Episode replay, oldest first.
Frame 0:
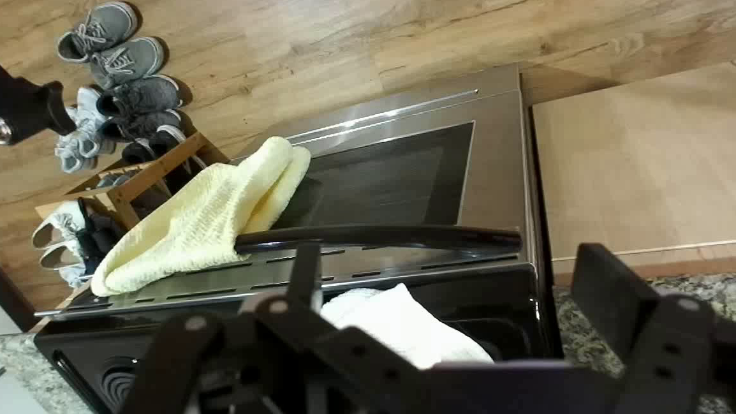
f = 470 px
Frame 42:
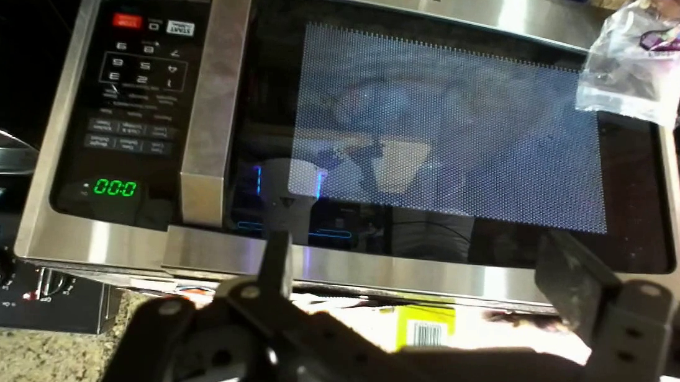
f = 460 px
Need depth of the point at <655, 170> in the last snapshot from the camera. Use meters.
Around 0.379 metres

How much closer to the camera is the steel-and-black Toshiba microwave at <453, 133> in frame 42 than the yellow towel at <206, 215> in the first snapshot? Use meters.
0.398 metres

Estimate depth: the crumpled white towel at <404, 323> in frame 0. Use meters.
Around 0.472 metres

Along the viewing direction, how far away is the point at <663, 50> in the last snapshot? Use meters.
Around 0.367 metres

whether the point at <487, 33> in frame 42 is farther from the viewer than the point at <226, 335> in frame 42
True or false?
True

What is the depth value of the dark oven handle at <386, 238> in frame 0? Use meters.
Around 0.548 metres

